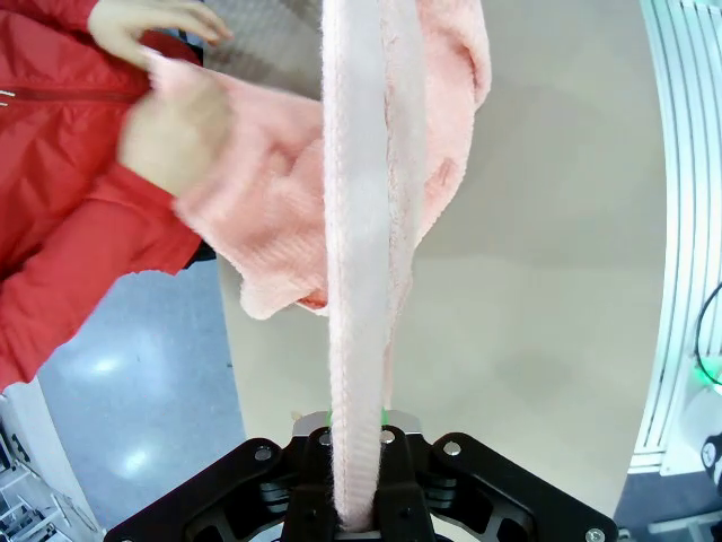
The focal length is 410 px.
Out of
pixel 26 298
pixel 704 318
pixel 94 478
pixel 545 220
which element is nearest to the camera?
pixel 26 298

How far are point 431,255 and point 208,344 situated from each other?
4.974 ft

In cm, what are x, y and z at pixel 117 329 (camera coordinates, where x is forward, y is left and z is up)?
(193.1, 130.4, -27.9)

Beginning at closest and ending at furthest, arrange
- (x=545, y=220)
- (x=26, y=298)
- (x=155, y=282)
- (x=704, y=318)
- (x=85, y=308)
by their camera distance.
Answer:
1. (x=26, y=298)
2. (x=85, y=308)
3. (x=545, y=220)
4. (x=704, y=318)
5. (x=155, y=282)

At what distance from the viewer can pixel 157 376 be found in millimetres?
1905

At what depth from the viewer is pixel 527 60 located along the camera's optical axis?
0.394 meters

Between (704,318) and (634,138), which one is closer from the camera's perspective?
(634,138)

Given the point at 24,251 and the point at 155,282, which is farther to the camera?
the point at 155,282

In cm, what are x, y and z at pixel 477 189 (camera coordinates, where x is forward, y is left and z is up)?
(44.6, -13.4, 10.0)

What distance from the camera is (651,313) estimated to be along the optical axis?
40.7 cm

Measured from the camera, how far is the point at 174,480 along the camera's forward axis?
2083mm

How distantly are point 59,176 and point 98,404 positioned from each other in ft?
8.100

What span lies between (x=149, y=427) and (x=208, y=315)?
3.077 ft

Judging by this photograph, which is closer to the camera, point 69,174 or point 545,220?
point 69,174

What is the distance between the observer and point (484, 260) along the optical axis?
18.11 inches

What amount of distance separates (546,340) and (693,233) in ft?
1.077

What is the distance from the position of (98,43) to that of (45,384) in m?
3.105

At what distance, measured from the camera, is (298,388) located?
0.573m

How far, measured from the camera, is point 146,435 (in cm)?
206.1

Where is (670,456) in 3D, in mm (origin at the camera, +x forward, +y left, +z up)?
(547, -575, -331)

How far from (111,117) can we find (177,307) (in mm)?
1529

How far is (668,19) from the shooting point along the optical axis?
16.27 inches

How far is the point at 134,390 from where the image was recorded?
78.65 inches
